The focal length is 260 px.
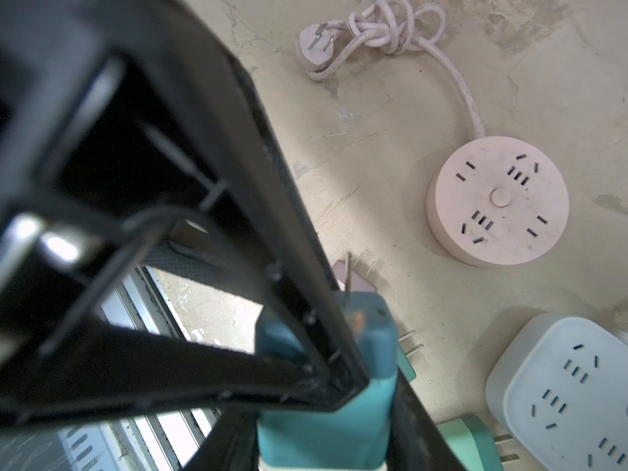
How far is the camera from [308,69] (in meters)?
0.272

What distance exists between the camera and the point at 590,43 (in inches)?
9.64

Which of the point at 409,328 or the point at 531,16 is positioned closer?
the point at 409,328

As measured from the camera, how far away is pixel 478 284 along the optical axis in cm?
22.7

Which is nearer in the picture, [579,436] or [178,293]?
[579,436]

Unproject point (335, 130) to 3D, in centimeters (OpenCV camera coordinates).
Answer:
(2.3, -10.0, 26.8)

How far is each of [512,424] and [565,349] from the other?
6.2cm

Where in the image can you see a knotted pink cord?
(390,28)

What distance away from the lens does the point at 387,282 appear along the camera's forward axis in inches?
9.37

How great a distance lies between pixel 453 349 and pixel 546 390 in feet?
0.200

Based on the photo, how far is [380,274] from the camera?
0.787 feet

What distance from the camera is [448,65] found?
0.816ft

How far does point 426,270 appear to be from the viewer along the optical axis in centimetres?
23.5

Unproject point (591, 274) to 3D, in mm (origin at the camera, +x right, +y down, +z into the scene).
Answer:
(233, 30, 215)

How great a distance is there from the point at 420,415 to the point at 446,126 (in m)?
0.253

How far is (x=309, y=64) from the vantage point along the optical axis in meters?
0.262

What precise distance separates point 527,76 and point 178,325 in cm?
40.7
